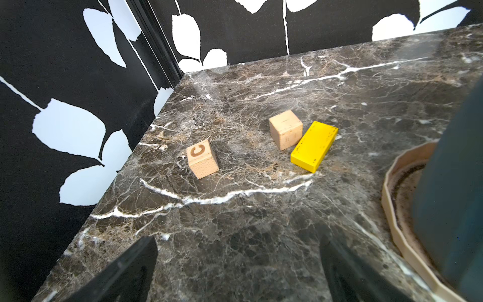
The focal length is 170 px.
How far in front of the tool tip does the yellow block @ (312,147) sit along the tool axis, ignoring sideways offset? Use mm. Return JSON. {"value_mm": 103}
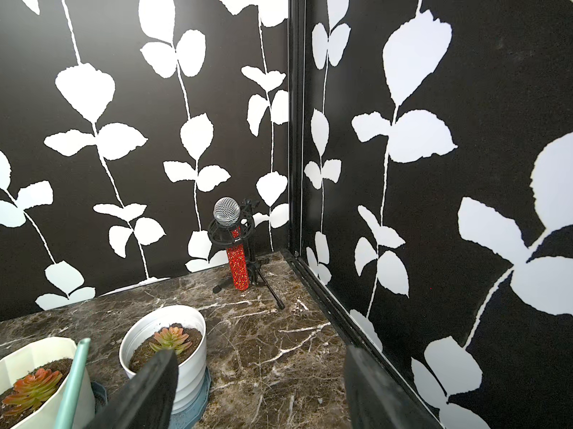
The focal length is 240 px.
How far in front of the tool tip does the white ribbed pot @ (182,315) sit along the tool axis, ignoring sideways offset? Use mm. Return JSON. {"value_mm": 256}
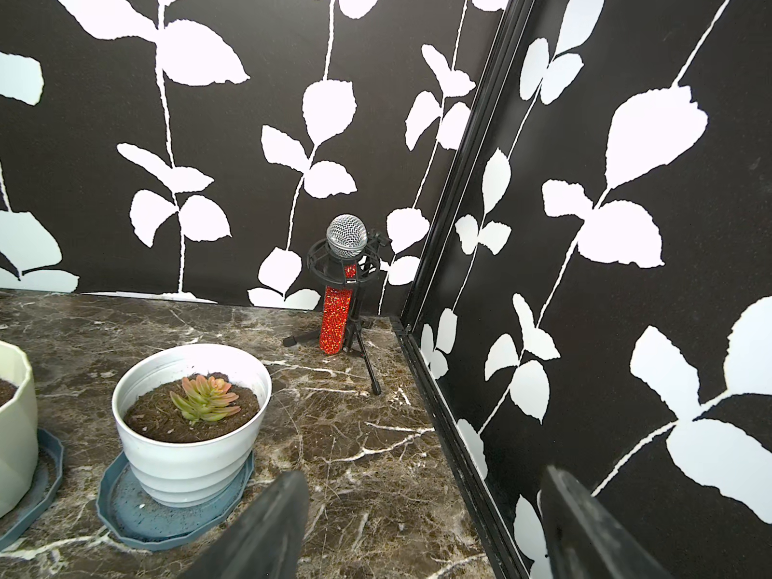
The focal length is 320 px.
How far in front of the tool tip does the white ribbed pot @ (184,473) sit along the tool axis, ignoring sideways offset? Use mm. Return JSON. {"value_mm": 130}
